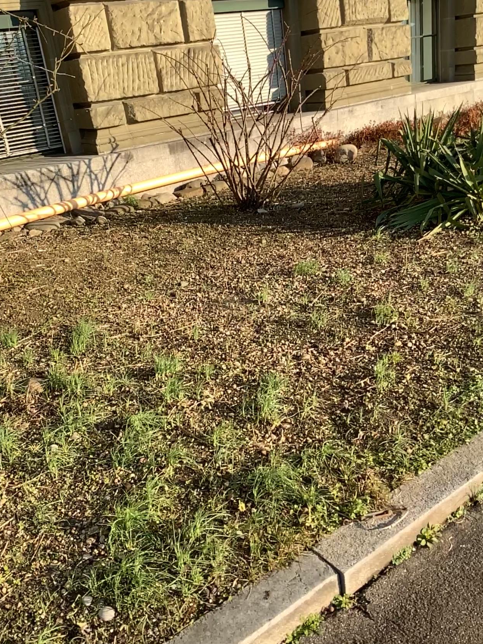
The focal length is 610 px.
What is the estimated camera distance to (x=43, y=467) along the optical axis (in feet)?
7.80

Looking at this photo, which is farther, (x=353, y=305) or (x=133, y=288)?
(x=133, y=288)

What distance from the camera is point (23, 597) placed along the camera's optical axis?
185 cm

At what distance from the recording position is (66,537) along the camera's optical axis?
2065mm

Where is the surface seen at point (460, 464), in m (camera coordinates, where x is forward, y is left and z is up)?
(2.20, -0.79, -0.52)

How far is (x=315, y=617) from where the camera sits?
177cm

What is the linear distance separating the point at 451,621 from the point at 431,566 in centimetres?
20

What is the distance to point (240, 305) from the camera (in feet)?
12.1

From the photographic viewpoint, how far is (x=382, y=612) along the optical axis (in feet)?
5.78

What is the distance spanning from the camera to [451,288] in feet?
11.9

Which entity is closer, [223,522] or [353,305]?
[223,522]

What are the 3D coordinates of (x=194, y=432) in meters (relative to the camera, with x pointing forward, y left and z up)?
(2.47, 0.19, -0.45)

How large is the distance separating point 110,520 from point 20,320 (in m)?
1.89

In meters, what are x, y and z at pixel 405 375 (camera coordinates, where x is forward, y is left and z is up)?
(2.77, -0.74, -0.24)

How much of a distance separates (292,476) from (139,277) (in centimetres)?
241

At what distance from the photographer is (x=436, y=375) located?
2747 mm

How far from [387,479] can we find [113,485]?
991 mm

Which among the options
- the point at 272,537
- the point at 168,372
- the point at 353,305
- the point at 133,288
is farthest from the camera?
the point at 133,288

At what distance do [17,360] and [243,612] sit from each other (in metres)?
1.95

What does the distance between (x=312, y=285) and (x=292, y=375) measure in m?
1.16

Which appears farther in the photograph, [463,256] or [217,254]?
[217,254]

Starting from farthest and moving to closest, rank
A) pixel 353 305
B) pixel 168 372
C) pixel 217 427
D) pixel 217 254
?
1. pixel 217 254
2. pixel 353 305
3. pixel 168 372
4. pixel 217 427

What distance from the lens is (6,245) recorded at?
498 centimetres
